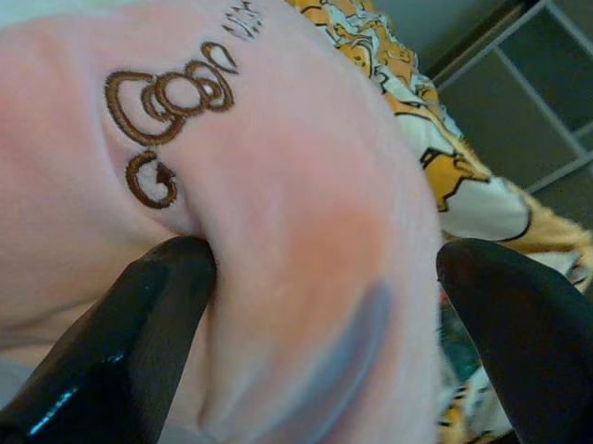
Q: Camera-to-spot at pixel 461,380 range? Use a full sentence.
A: The distance between the lens and the spot at pixel 461,380 is 0.427 m.
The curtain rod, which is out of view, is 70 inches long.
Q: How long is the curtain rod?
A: The curtain rod is 70 inches long.
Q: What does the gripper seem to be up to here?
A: It seems to be reaching for or handling a soft, plush item, with its fingers open around it.
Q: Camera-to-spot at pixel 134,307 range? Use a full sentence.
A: The image puts the spot at pixel 134,307 at a depth of 0.066 m.
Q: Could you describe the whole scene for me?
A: A soft pink plush item with brown embroidery fills much of the view, with two dark gripper fingers reaching in from the lower left and the right. Behind it is fabric printed with yellow and white cartoon shapes. A dark surface crossed by pale lines is visible at the upper right.
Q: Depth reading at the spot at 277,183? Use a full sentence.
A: The depth at the spot at 277,183 is 0.115 m.
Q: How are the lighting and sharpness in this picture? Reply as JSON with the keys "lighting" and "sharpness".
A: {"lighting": "dim and uneven", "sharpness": "soft and somewhat blurry"}
